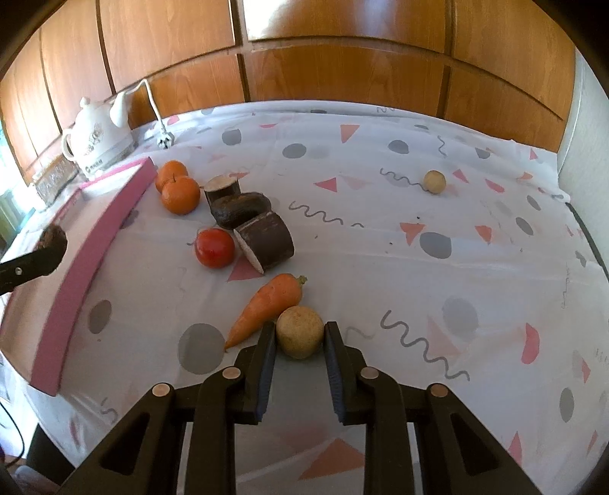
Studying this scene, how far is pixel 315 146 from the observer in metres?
0.275

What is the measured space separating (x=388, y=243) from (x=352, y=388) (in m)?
0.126

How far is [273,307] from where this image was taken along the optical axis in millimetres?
128

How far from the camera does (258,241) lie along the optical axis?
0.138 metres

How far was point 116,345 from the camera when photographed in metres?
0.121

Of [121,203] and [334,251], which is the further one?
[121,203]

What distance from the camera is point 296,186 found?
0.226 metres

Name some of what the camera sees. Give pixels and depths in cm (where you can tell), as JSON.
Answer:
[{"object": "patterned tablecloth", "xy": [456, 266], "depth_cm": 15.3}, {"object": "tray", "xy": [95, 236]}, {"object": "red tomato", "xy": [214, 248], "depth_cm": 15.1}, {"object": "carrot", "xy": [266, 308], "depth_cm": 12.8}, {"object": "tan round fruit", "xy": [300, 331], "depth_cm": 10.9}]

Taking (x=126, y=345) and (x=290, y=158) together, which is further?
(x=290, y=158)

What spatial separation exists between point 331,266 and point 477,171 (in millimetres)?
281

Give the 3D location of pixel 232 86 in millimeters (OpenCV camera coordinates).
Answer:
(-133, -363, 357)

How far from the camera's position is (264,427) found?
9.6 cm

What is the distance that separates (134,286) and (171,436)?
0.142 metres

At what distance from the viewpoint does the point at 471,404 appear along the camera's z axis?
89 mm

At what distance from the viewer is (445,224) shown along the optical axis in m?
0.183

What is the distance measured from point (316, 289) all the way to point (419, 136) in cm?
26.5

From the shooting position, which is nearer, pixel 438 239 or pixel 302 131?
pixel 438 239

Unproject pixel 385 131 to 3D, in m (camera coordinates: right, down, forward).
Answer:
(0.116, -0.179, 0.260)
